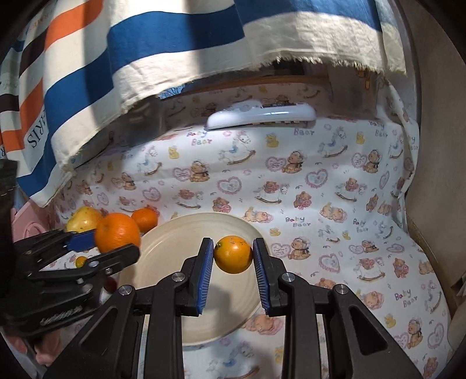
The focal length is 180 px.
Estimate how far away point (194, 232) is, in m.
0.263
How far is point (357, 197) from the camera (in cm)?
23.8
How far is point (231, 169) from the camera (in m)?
0.243
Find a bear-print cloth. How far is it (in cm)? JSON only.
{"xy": [320, 189], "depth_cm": 25.4}
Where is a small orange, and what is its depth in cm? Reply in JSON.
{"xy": [233, 254], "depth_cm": 11.1}
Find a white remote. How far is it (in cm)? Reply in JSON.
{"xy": [262, 117], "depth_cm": 19.7}
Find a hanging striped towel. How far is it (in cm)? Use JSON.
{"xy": [146, 58], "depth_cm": 12.8}
